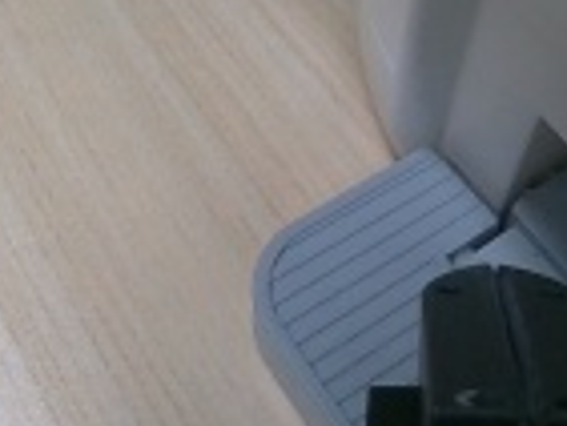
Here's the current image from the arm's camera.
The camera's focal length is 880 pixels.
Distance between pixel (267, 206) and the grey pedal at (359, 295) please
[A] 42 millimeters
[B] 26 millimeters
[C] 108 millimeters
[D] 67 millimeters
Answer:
B
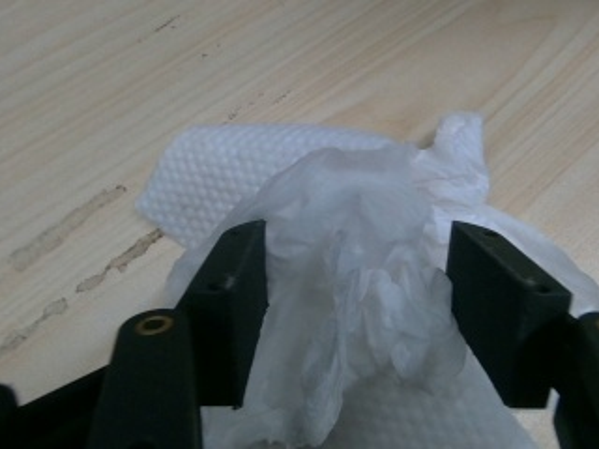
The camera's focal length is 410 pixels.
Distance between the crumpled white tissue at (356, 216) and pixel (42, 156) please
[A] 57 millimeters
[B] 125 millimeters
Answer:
B
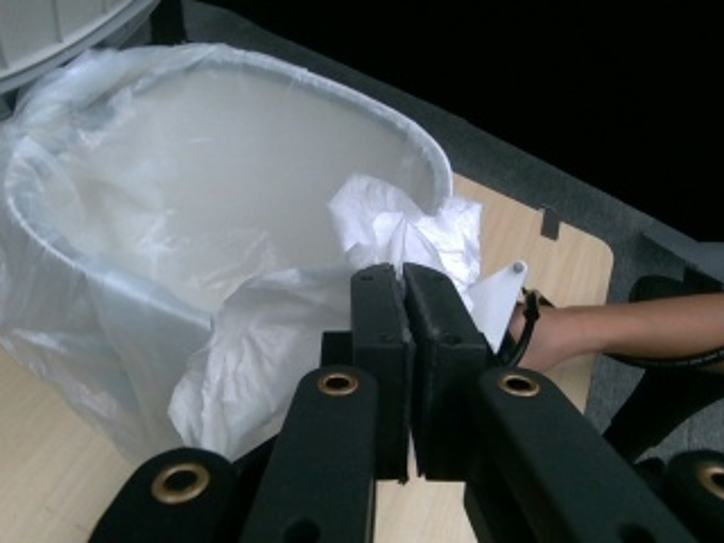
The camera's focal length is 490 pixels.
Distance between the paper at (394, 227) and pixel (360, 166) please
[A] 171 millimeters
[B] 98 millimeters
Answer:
A
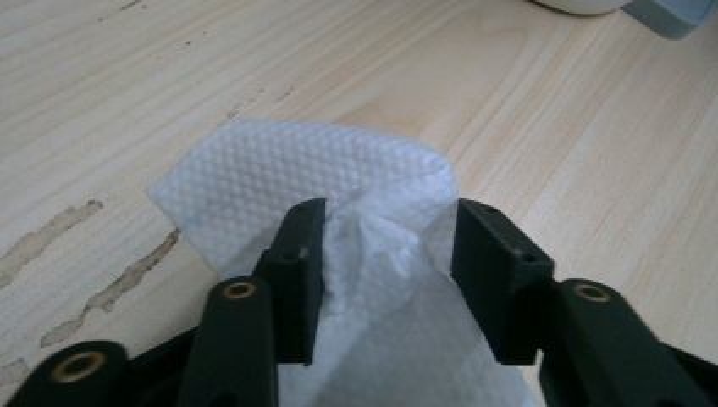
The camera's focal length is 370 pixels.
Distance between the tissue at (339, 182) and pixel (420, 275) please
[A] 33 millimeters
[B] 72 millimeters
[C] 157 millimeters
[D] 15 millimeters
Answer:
A
